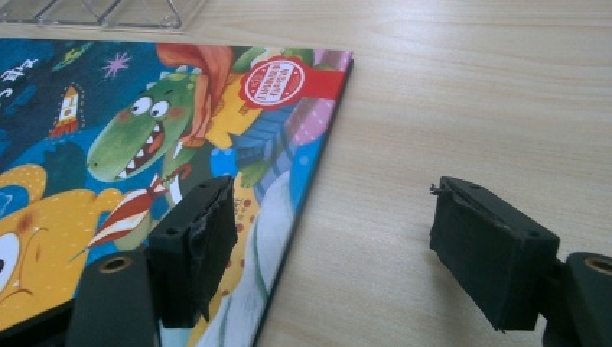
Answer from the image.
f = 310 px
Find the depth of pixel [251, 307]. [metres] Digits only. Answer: 0.119
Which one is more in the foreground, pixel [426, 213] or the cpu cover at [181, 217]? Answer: No cpu cover visible
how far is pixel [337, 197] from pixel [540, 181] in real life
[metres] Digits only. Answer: 0.078
